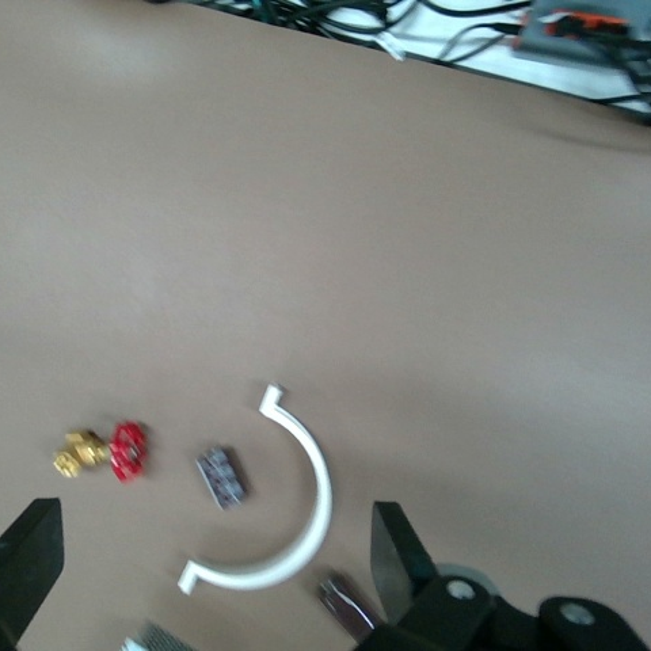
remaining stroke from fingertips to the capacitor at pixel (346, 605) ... 27 centimeters
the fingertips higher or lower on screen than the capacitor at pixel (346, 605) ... higher
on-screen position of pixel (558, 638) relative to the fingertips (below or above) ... below
